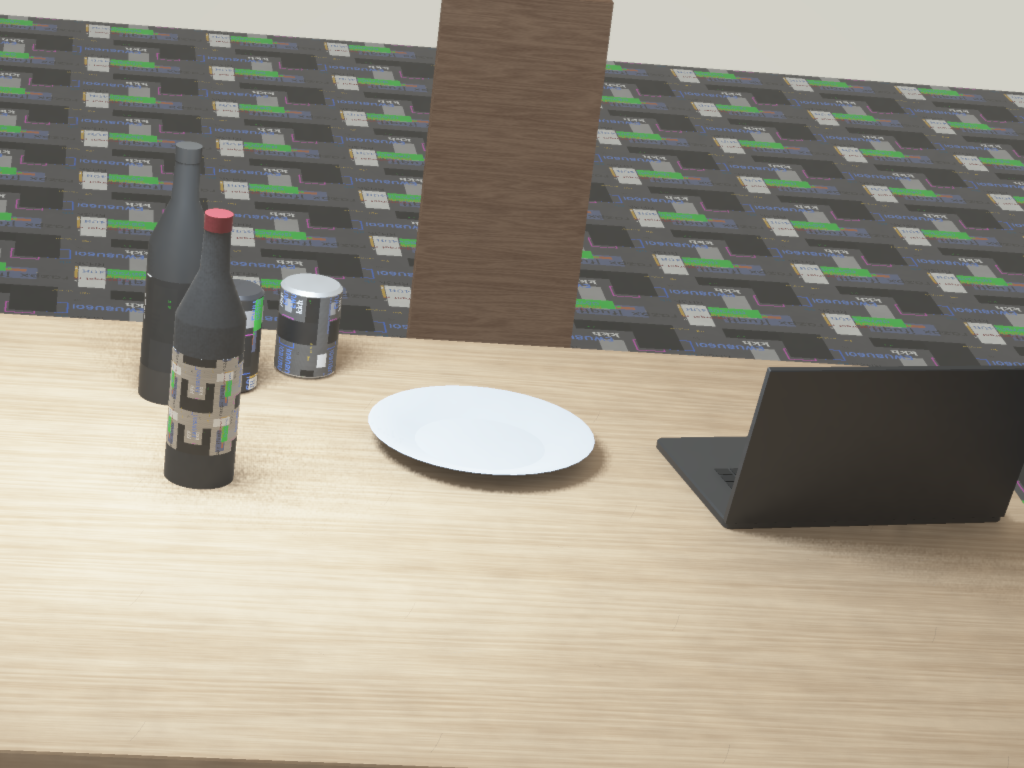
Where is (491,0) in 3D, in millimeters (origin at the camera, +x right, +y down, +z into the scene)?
(-35, -662, 5076)

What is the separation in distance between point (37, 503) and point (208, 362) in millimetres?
232

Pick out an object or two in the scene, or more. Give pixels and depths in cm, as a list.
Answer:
- bottle (206, 368): 311.2 cm

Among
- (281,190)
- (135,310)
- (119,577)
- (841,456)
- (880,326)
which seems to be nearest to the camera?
(119,577)

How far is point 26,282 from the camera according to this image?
5951 millimetres

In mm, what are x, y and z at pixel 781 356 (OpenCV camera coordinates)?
(554, -56, 6040)

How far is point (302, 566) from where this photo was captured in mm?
3012

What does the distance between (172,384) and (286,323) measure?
354mm

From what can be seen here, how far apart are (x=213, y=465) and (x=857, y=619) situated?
0.705m

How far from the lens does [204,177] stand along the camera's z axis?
671.8 centimetres

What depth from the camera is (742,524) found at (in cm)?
322.2

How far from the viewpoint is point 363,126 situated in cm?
723.4

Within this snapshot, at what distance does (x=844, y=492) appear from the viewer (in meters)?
3.231

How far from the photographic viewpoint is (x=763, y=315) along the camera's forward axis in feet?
20.548

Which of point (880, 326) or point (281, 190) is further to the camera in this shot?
point (281, 190)

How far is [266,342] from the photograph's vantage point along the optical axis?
3.594 meters

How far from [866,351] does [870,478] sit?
9.588ft

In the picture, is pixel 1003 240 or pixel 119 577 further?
pixel 1003 240
